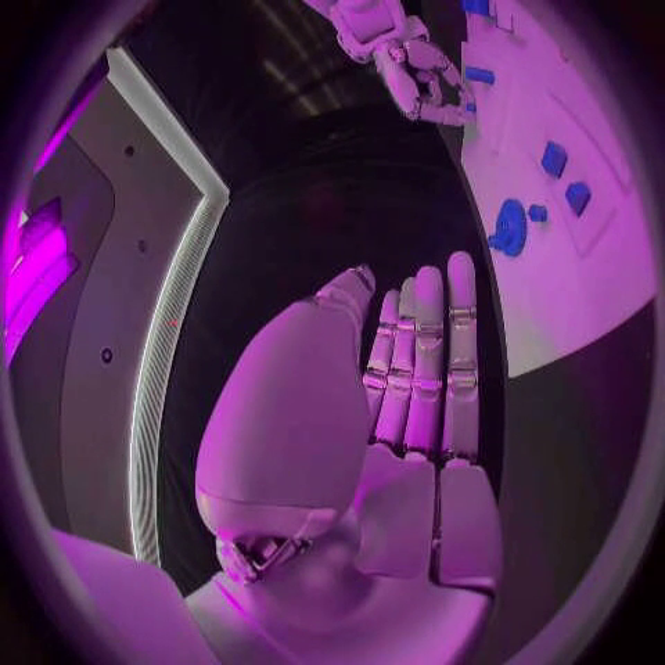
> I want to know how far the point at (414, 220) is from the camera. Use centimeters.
About 66.4cm from the camera.
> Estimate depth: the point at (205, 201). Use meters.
The camera is 1.177m from the point at (205, 201).
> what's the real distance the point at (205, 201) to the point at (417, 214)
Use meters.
Straight line: 1.516m.
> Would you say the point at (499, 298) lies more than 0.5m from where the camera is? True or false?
false
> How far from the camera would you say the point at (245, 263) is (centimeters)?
96.9cm from the camera.
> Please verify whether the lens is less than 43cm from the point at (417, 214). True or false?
false
